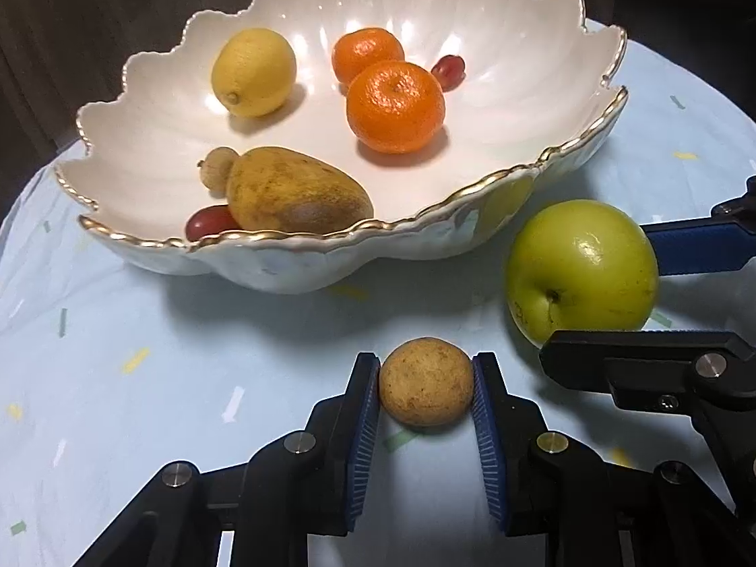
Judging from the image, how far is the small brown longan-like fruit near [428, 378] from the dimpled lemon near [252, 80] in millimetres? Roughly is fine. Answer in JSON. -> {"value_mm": 189}
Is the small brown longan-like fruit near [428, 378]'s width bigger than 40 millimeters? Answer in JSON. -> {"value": false}
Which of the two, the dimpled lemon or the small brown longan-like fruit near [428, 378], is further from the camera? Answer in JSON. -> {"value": "dimpled lemon"}
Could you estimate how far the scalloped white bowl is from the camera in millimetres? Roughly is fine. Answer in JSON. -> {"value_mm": 203}
